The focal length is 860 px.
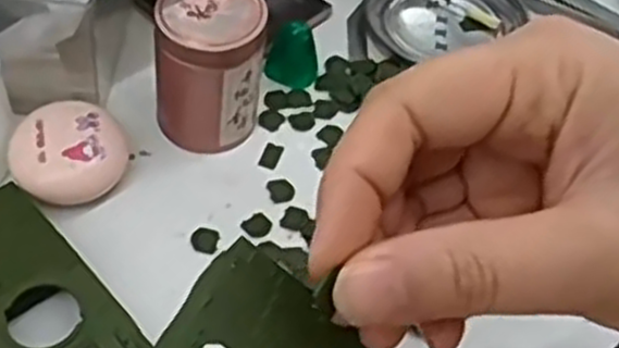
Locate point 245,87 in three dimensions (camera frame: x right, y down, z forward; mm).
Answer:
(-26, -35, 351)

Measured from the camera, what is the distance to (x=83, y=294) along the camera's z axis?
1.002 ft

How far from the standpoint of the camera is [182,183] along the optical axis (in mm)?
363

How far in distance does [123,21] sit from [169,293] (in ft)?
0.51

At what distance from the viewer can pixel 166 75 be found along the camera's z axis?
35.7cm

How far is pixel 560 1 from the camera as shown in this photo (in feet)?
1.47

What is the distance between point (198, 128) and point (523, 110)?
0.20 m

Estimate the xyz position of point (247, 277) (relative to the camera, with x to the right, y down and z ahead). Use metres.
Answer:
(-0.015, 0.024, 0.199)

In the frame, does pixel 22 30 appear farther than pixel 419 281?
Yes

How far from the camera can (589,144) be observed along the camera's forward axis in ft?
0.64

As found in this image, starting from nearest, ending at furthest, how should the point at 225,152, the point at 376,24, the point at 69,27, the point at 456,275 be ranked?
the point at 456,275 < the point at 69,27 < the point at 225,152 < the point at 376,24

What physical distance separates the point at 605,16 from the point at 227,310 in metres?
0.32

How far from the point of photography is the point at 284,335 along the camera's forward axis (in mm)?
198

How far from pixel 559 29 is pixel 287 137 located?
0.653 ft

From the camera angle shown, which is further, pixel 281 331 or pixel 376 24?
pixel 376 24

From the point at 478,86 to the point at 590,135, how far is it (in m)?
0.03

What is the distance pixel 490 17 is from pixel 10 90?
0.24 m

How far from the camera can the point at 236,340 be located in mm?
193

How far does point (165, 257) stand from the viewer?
0.34 metres

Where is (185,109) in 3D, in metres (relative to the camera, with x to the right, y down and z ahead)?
(-0.053, -0.028, 0.364)

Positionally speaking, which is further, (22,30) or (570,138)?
(22,30)

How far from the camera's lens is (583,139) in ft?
0.64

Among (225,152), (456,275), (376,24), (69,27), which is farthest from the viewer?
(376,24)
